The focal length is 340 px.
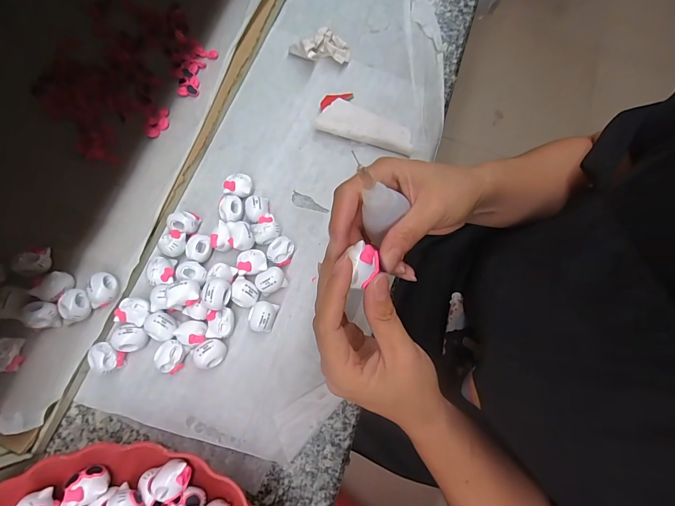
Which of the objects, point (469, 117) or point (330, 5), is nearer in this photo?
point (330, 5)

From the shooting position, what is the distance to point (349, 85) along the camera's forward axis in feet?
1.207

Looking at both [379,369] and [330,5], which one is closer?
[379,369]

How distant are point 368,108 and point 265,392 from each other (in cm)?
29.3

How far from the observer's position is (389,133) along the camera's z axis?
34.8 centimetres

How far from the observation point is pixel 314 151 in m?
0.346

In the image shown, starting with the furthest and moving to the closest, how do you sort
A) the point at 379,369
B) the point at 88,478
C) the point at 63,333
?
1. the point at 63,333
2. the point at 88,478
3. the point at 379,369

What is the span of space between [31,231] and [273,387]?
0.809 feet

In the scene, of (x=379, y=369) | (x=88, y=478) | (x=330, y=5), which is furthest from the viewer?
(x=330, y=5)

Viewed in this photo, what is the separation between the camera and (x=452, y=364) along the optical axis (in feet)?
1.028

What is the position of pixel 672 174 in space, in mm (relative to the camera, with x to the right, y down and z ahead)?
(204, -48, 209)

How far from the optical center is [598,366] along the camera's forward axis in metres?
0.192

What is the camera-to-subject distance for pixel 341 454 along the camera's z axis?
278 millimetres

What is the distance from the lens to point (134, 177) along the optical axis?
0.316 m

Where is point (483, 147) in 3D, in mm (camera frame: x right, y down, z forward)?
(595, -432, 1400)

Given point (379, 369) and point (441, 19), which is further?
point (441, 19)

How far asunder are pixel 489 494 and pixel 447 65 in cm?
41.7

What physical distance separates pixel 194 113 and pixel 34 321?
224 mm

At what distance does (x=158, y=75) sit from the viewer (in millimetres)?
342

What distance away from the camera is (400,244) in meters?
0.202

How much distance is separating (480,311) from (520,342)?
0.056 metres

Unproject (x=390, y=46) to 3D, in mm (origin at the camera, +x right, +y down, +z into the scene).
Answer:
(60, -235, 392)

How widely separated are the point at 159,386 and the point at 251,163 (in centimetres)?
21.5
